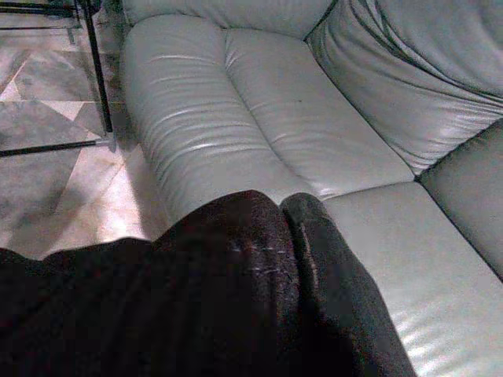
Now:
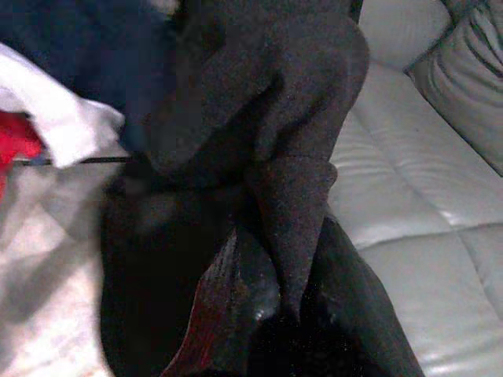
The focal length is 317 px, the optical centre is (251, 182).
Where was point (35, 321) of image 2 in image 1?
out of view
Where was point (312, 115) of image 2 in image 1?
moved
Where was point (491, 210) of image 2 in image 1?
[367, 176]
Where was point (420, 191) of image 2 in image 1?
[290, 164]
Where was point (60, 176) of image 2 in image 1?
out of view
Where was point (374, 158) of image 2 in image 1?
[245, 134]
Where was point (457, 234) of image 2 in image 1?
[324, 204]
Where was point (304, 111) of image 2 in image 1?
moved
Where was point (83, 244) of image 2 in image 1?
out of view
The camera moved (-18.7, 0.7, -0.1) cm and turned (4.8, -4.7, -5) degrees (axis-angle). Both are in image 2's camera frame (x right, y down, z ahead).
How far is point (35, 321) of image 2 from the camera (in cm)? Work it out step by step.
In image 1: out of view, so can't triangulate
Estimated depth ≈ 66.1 cm
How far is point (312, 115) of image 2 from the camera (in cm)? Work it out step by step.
In image 1: it moved, so can't triangulate
Estimated depth ≈ 7.4 cm
